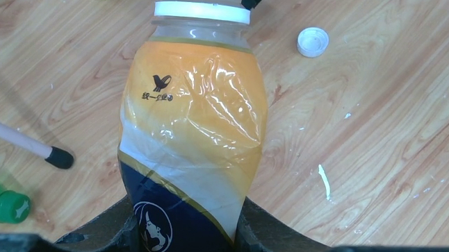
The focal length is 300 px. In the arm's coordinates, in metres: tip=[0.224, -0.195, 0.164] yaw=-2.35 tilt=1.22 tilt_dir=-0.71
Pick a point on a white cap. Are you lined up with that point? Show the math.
White cap: at (313, 37)
Spot straight below the gripper: (188, 180)
Offset right in the image ≈ 0.107 m
Offset up in the image ≈ 0.179 m
Image right, in the arm's axes = (cos(yaw), sin(yaw)) = (cos(-2.35), sin(-2.35)) = (-0.703, -0.711)
Image up, in the arm's axes = (-sin(yaw), cos(yaw)) = (0.711, -0.703)
Move = offset right × image right + offset up × image up = 0.107 × (-0.703, -0.711) + 0.179 × (0.711, -0.703) = (0.052, -0.202) m
New position = tip + move = (0.224, -0.195) + (0.052, -0.202) = (0.276, -0.397) m
Distance to move = √(0.052² + (-0.202)²) = 0.209 m
Lined up (within 0.02 m)? 0.209 ≥ 0.02, so no
